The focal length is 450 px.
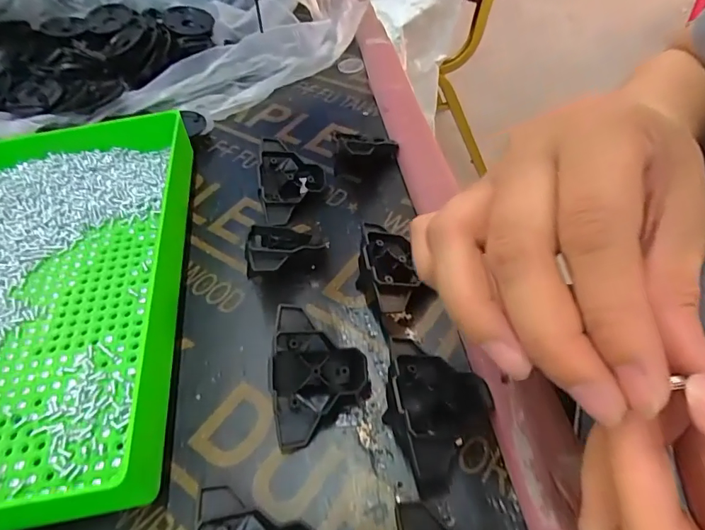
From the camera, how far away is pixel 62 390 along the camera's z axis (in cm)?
21.1

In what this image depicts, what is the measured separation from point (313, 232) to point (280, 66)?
0.642 ft

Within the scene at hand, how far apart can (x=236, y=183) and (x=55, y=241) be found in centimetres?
11.7

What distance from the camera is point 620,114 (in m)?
0.13

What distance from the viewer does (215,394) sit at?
0.716ft

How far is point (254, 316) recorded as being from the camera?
0.24 metres

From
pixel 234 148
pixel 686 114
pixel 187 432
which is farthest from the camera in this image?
pixel 234 148

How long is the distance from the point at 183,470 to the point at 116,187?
191mm

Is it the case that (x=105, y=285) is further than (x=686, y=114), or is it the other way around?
(x=686, y=114)

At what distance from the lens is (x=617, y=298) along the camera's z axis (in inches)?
4.49

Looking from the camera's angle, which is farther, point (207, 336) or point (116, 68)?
point (116, 68)

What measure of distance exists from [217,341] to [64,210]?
14.2 cm

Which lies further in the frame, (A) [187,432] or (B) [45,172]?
(B) [45,172]

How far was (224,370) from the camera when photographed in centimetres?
22.6

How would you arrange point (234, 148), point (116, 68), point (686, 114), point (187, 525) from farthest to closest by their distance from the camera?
point (116, 68) → point (234, 148) → point (686, 114) → point (187, 525)

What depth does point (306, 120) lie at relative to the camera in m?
0.36

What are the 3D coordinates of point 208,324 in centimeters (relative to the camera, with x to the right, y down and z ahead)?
(-7.8, 3.2, 24.5)

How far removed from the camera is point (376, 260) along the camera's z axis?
0.822 feet

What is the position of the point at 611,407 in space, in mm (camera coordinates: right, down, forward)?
(68, 37, 118)

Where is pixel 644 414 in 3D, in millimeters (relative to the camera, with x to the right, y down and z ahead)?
(74, 38, 115)

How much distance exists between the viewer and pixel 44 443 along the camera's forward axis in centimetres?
19.7

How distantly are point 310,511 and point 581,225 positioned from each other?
5.86 inches

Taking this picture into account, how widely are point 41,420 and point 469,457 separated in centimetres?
19.1
